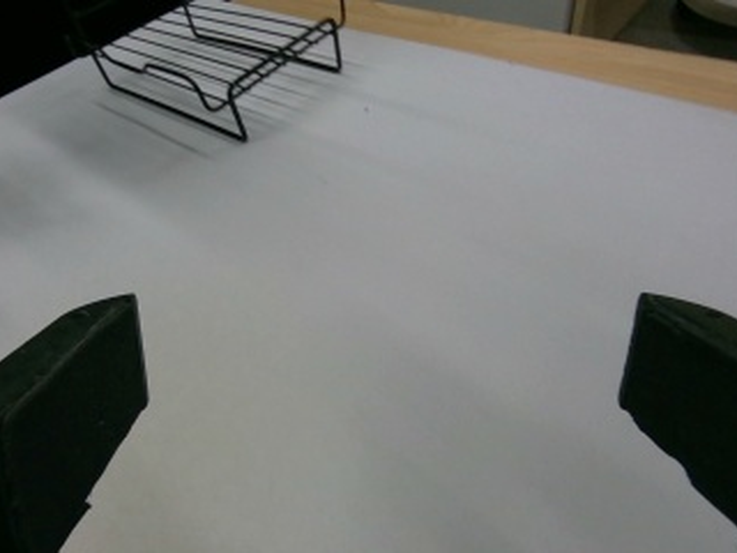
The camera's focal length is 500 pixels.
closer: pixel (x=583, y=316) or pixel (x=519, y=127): pixel (x=583, y=316)
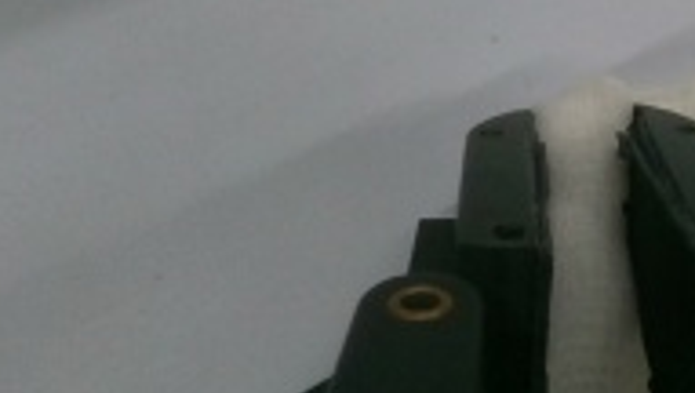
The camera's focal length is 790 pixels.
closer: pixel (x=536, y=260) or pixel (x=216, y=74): pixel (x=536, y=260)
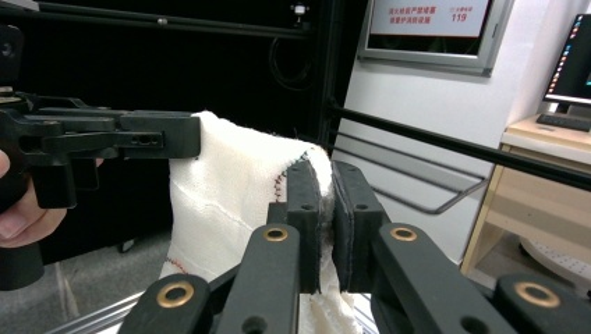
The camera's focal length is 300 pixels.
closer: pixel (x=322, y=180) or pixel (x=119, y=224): pixel (x=322, y=180)
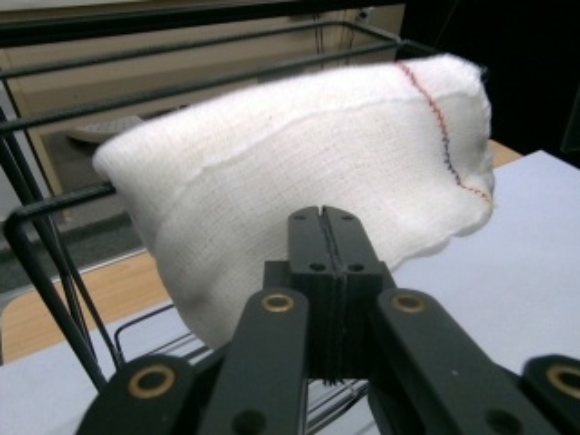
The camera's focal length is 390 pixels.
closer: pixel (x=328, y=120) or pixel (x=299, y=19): pixel (x=328, y=120)
